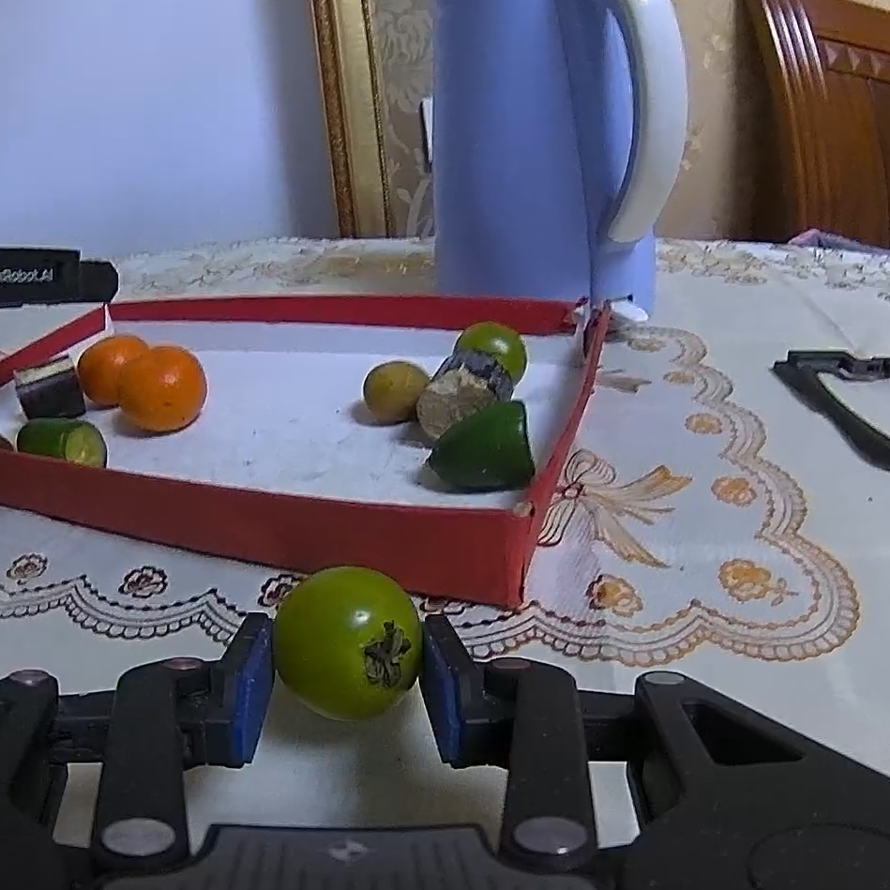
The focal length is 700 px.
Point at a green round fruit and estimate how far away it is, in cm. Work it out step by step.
Pixel: (345, 643)
Edges: (346, 566), (346, 719)
Span in pixels = 719 − 566 = 153 px
Real span ≈ 3.0 cm
Distance = focal length × real span ÷ span in pixels = 700 × 3.0 ÷ 153 = 13.7 cm
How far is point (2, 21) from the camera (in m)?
0.874
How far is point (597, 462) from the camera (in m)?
0.272
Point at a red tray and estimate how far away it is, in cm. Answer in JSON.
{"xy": [225, 504], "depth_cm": 22.2}
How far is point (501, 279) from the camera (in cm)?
40.1
